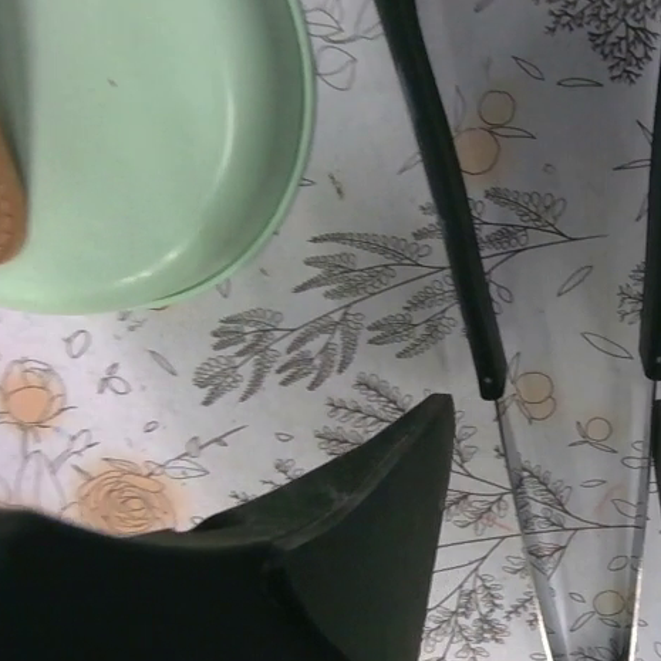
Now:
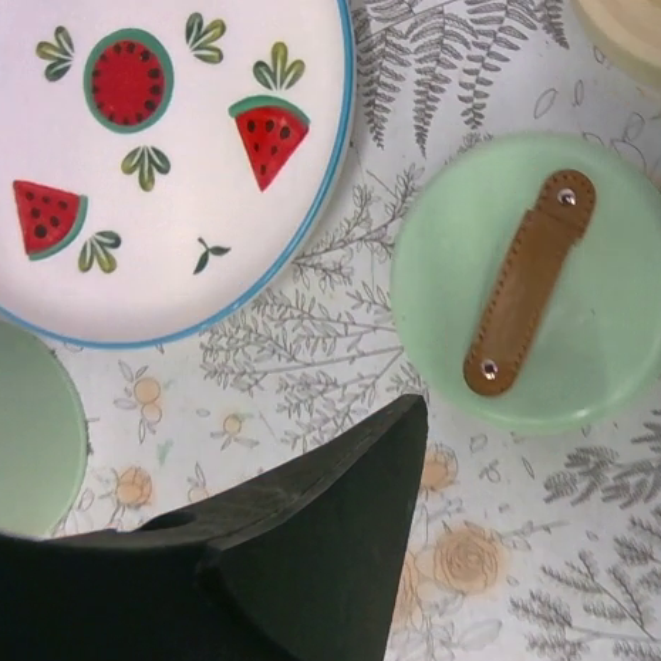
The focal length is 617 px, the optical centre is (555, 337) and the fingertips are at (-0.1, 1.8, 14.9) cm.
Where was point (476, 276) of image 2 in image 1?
out of view
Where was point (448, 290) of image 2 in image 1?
out of view
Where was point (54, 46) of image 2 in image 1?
out of view
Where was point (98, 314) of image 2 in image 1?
out of view
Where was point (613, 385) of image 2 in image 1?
[198, 192]
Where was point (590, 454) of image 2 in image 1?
[242, 323]
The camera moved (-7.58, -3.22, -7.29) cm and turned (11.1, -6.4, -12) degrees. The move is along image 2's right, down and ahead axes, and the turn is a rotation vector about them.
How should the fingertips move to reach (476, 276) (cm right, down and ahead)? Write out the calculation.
In image 1: out of view, so can't triangulate
Depth by eye ≈ 21.3 cm
Right of the camera = (x − centre x) × depth ÷ focal length = (476 − 555) × 21.3 ÷ 617 = -2.7 cm
Down from the camera = (y − centre y) × depth ÷ focal length = (276 − 337) × 21.3 ÷ 617 = -2.1 cm
From the fingertips = (right, down, depth) − fingertips = (-2.7, -2.1, 21.3) − (-0.1, 1.8, 14.9) = (-2.6, -3.9, 6.4) cm
If I closed now, would that point be between the fingertips? no
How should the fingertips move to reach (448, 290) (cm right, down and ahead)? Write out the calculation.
In image 1: out of view, so can't triangulate
Depth by eye ≈ 21.6 cm
Right of the camera = (x − centre x) × depth ÷ focal length = (448 − 555) × 21.6 ÷ 617 = -3.7 cm
Down from the camera = (y − centre y) × depth ÷ focal length = (290 − 337) × 21.6 ÷ 617 = -1.6 cm
From the fingertips = (right, down, depth) − fingertips = (-3.7, -1.6, 21.6) − (-0.1, 1.8, 14.9) = (-3.6, -3.4, 6.7) cm
If I closed now, would that point be between the fingertips? no
